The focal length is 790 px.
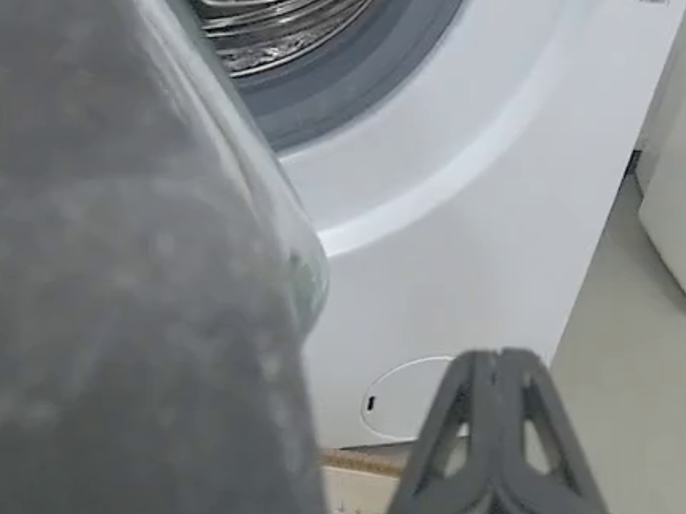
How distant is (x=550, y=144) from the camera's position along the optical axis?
0.520 meters

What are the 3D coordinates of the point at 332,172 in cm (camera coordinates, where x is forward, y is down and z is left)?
(53.9, -5.5, 0.6)

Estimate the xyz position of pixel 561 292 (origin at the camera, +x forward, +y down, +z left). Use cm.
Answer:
(61.2, 2.8, -17.3)

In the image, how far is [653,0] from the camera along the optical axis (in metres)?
0.457

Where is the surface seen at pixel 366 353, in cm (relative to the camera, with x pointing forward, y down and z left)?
(63.3, 7.8, -1.8)

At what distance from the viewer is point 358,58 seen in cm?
49.6

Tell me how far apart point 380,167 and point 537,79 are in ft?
0.390

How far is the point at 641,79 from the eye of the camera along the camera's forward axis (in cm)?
49.1

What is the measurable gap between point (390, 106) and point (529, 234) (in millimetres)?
143

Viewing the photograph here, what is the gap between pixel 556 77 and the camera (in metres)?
0.491

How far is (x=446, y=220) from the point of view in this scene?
1.815 ft

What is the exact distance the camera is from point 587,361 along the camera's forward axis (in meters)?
0.856

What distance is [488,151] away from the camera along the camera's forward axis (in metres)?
0.525

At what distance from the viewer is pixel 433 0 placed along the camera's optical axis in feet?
1.539
